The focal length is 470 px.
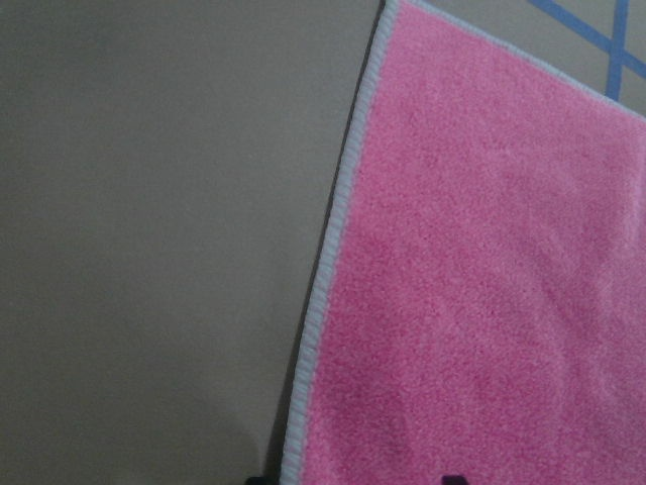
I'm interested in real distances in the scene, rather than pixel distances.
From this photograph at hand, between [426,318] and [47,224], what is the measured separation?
0.459 ft

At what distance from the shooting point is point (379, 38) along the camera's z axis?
0.676ft

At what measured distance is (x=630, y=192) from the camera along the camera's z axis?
238 millimetres

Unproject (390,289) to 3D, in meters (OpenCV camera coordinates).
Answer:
(0.027, 0.018, 0.186)

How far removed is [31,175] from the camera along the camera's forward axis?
0.150 metres

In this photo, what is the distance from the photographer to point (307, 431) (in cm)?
16.6

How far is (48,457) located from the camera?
0.139 metres

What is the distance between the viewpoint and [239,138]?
17.7 cm

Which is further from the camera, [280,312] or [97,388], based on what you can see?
[280,312]

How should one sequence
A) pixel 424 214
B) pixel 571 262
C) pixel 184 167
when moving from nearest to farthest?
pixel 184 167 < pixel 424 214 < pixel 571 262

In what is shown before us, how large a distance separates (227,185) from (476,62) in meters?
0.135

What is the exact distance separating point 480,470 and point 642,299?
0.120 m

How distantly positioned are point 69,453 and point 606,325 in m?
0.223

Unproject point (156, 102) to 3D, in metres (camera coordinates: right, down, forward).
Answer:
(-0.060, -0.051, 0.168)

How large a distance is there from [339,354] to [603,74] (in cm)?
21.3

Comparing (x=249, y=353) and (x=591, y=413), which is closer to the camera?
(x=249, y=353)

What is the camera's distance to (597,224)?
226mm

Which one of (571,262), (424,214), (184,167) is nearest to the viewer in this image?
(184,167)

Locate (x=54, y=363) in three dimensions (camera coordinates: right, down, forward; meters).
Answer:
(-0.083, 0.036, 0.144)

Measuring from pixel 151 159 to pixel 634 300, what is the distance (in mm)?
227

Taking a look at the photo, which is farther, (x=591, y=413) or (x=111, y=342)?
(x=591, y=413)

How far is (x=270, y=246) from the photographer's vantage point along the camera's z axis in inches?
6.84

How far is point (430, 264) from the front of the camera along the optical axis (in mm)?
194
